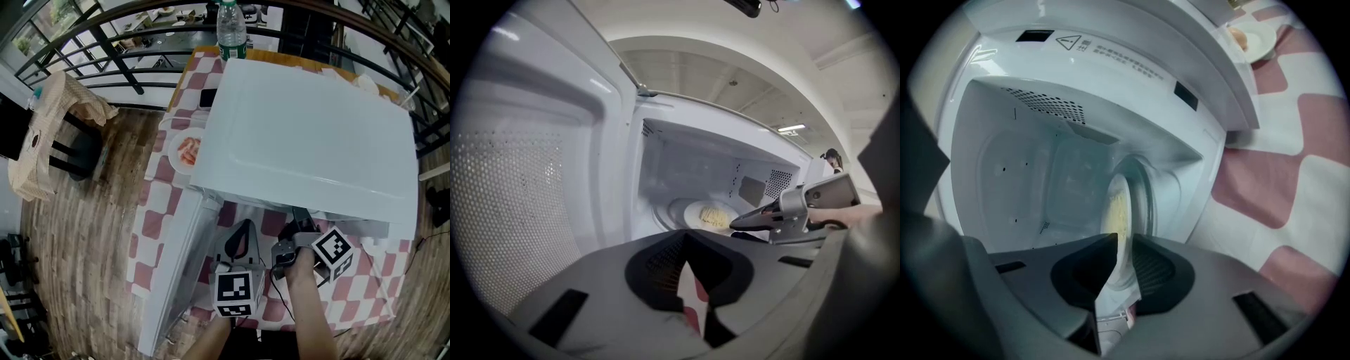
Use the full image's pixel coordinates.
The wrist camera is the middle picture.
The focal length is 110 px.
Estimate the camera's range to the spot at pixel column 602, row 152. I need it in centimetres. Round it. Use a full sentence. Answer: The estimated depth of the spot at pixel column 602, row 152 from the camera is 7 centimeters.
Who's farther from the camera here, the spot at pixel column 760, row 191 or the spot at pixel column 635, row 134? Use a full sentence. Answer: In terms of distance to the camera, between the spot at pixel column 760, row 191 and the spot at pixel column 635, row 134 the larger belongs to the spot at pixel column 760, row 191.
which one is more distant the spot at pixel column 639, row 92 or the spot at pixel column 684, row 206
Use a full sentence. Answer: Between the spot at pixel column 639, row 92 and the spot at pixel column 684, row 206, the more distant from the lens is the spot at pixel column 684, row 206.
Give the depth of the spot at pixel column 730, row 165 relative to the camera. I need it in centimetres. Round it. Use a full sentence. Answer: In this image, the depth of the spot at pixel column 730, row 165 is roughly 39 centimeters.
